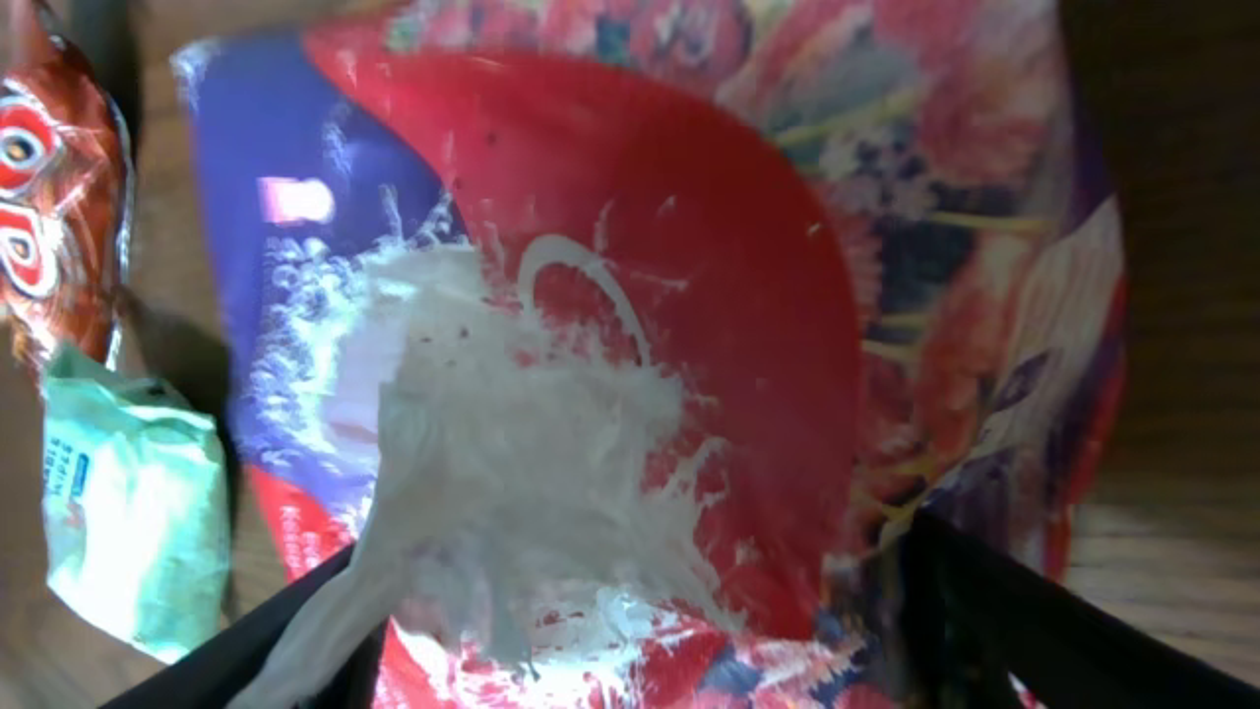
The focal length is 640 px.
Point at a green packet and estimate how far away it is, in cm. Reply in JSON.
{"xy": [132, 451], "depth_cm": 19.4}
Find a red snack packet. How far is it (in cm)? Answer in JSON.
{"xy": [67, 186], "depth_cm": 19.6}
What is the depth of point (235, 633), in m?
0.067
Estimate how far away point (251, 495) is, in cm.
22.3
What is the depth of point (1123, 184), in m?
0.088
